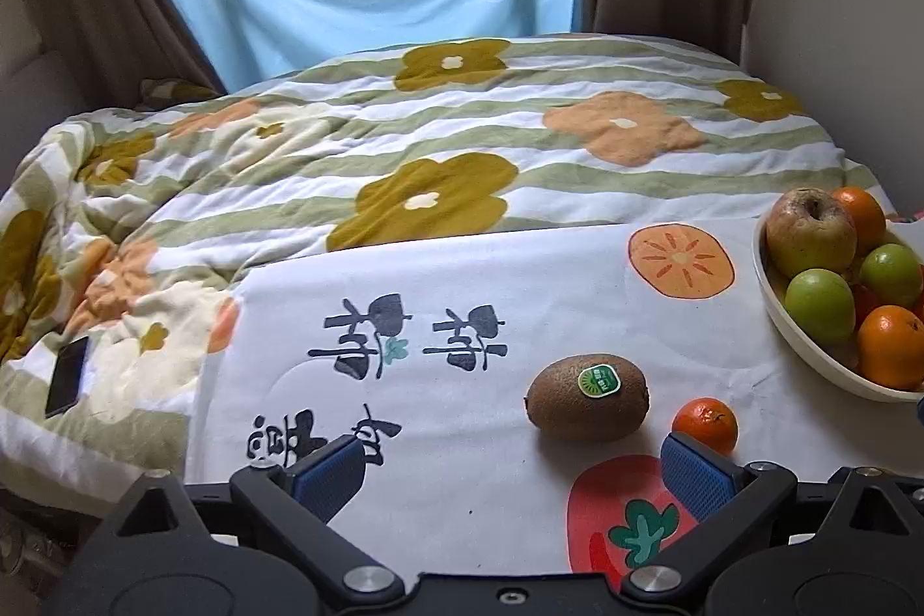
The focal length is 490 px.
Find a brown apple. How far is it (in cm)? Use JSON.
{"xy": [812, 231], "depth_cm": 28.2}
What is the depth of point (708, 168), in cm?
74.7
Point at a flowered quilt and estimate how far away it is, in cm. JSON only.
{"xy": [135, 223], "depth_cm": 72.6}
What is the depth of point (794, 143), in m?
0.770
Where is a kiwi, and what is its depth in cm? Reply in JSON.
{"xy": [570, 407], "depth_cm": 24.1}
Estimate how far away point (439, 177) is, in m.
0.721
